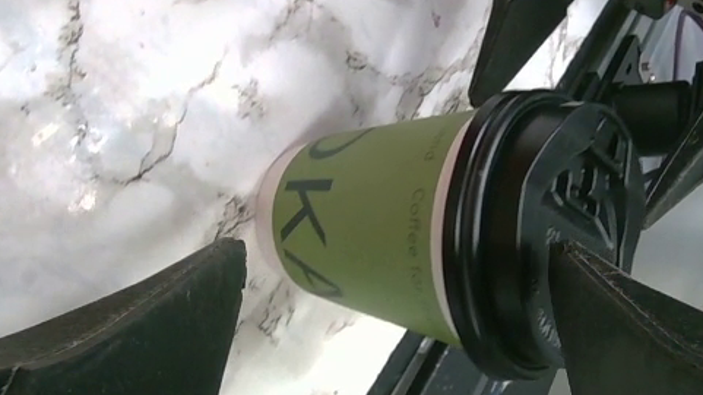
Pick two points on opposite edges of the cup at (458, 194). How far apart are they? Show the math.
Actual size ≈ 7.6 cm
Opposite edges: (399, 323), (503, 96)
Size in pixels = √((503 - 399)² + (323 - 96)²) = 250 px
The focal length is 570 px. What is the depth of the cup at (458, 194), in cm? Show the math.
Depth = focal length × actual size / size in pixels = 570 × 7.6 / 250 = 17.3 cm
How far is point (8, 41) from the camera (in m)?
0.157
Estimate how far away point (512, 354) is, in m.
0.159
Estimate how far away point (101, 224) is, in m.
0.177
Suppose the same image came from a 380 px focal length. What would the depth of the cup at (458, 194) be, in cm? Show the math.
Depth = focal length × actual size / size in pixels = 380 × 7.6 / 250 = 11.6 cm
